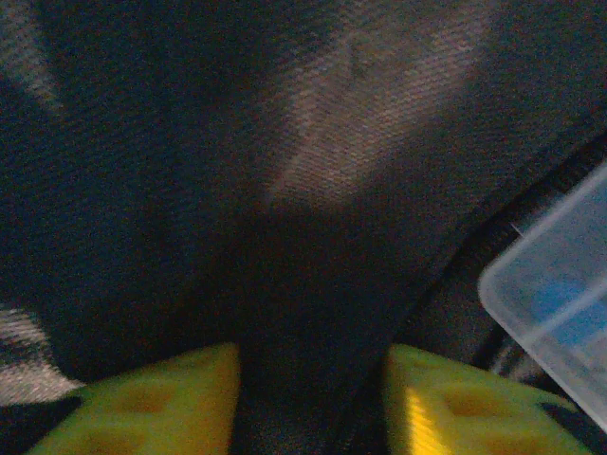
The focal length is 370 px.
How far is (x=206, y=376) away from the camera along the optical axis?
7.1cm

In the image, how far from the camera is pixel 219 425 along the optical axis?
2.93 inches

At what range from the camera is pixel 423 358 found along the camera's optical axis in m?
0.079

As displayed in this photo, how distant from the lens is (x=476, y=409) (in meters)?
0.068

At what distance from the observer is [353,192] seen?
0.291 ft

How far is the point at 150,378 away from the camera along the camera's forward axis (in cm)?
7.1

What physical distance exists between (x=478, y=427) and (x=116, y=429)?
0.057 meters

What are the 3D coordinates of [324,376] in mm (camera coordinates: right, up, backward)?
(6, -43, -105)

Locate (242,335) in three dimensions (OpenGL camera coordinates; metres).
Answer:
(-0.016, -0.029, -0.099)

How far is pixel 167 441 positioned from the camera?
0.053m

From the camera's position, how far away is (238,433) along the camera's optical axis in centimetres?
9.9

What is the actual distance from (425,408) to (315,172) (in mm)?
52

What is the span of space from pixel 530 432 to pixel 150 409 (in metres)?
0.064

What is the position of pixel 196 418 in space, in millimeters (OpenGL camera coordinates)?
(-18, -32, -61)

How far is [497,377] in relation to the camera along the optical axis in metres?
0.071
